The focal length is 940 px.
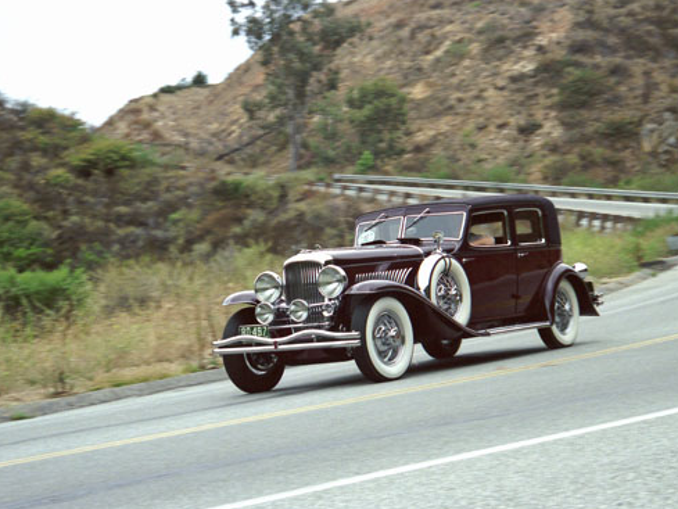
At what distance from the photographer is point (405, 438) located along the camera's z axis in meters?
6.46

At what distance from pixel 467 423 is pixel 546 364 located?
369cm

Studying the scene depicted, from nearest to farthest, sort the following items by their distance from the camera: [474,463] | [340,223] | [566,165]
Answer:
[474,463] → [340,223] → [566,165]

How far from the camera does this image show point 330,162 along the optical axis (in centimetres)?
6166

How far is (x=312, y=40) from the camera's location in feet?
180

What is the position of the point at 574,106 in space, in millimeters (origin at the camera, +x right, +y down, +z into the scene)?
(15663, -9858, 62062)

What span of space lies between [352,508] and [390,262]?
5953 millimetres

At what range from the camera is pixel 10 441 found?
856 centimetres

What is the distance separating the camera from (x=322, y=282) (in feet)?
32.3

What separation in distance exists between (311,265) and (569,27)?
6677 cm

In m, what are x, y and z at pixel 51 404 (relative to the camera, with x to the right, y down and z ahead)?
(-3.41, 1.78, 11.14)

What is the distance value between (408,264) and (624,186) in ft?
145

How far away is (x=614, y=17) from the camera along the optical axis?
233 feet

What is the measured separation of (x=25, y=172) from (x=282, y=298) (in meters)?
31.9

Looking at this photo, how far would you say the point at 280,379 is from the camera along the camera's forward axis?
11.4 m

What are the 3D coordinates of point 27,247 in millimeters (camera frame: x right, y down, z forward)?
(-11322, -252, 34062)

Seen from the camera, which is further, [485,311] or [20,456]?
[485,311]

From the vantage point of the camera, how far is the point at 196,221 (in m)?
38.7

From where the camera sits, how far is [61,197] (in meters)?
38.1

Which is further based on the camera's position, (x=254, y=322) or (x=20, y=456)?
(x=254, y=322)

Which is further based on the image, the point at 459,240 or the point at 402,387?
the point at 459,240

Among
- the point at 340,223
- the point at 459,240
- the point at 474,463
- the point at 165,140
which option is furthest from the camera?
the point at 165,140

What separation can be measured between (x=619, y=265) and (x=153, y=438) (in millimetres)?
18269
